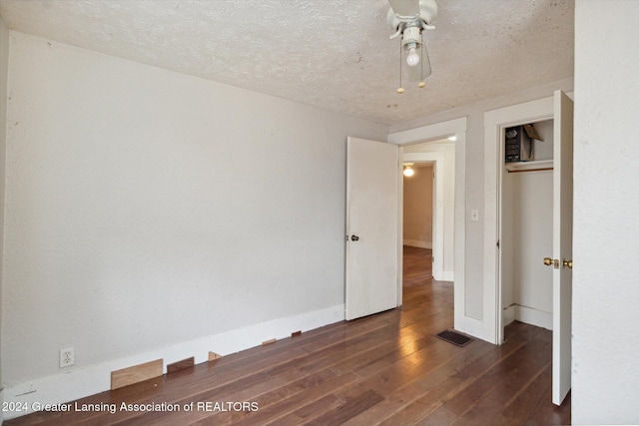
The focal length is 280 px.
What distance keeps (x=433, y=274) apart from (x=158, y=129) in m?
4.77

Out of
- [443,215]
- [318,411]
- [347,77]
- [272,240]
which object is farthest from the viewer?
[443,215]

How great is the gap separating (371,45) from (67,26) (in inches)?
70.4

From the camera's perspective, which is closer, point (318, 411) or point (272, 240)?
point (318, 411)

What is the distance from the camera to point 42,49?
176 cm

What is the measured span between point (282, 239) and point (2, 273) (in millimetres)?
1853

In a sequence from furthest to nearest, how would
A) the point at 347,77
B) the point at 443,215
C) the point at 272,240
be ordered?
the point at 443,215 > the point at 272,240 > the point at 347,77

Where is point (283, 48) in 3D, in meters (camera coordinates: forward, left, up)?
(1.85, 0.24, 1.07)

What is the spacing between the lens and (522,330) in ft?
9.71

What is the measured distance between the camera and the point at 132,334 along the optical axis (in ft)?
6.74

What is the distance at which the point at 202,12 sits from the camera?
151cm

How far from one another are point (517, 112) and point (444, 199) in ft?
9.38

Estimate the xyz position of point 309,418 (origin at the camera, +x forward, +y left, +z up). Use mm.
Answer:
(1689, 62, -1221)

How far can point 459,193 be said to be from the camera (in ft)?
9.61

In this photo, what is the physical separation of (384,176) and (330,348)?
197 centimetres

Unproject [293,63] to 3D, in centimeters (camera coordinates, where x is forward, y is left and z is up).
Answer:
(205, 19, 108)

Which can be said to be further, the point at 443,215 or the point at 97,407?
the point at 443,215

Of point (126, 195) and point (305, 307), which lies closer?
point (126, 195)

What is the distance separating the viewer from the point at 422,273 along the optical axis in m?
5.45

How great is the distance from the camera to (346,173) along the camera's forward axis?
3.12m

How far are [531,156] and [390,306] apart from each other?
230cm

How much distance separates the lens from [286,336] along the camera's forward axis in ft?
9.07

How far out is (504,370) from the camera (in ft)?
7.24
